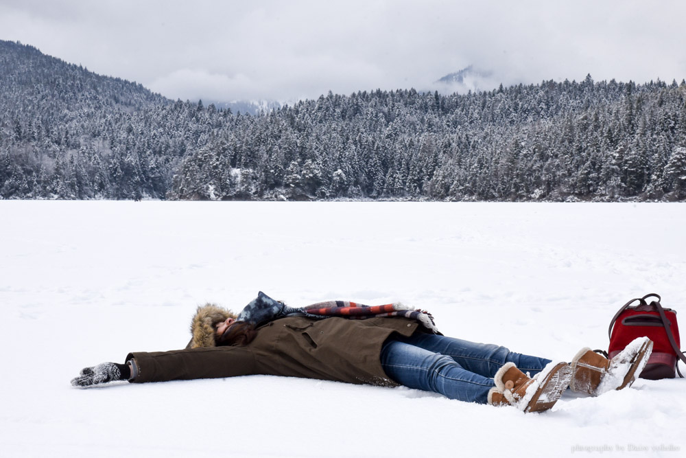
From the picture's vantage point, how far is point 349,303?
2.85 meters

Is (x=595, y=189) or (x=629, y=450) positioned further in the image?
(x=595, y=189)

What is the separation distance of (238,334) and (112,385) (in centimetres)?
71

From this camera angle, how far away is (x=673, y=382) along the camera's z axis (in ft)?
8.21

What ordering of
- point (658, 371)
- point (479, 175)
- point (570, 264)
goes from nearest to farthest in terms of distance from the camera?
point (658, 371), point (570, 264), point (479, 175)

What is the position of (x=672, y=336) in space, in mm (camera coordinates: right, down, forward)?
(1750, 572, 2598)

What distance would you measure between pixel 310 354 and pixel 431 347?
0.66 meters

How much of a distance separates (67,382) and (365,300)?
10.8ft

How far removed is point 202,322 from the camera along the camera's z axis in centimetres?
285

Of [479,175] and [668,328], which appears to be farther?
[479,175]

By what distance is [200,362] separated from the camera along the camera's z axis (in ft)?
8.85

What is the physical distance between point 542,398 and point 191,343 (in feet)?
6.48

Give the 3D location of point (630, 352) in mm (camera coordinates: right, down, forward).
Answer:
(1271, 547, 2166)

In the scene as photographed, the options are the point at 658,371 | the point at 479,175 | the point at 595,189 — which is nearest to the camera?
the point at 658,371

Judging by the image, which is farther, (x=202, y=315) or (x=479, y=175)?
(x=479, y=175)

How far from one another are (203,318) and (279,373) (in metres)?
0.55

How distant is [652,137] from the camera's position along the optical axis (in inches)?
2477

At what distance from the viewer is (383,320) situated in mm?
2645

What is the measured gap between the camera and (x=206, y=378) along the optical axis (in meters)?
2.73

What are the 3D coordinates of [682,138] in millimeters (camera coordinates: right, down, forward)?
(40335, -10767, 58188)

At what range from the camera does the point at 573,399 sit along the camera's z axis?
227 cm

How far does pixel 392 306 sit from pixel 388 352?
25cm

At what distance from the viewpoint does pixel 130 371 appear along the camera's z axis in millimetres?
2605
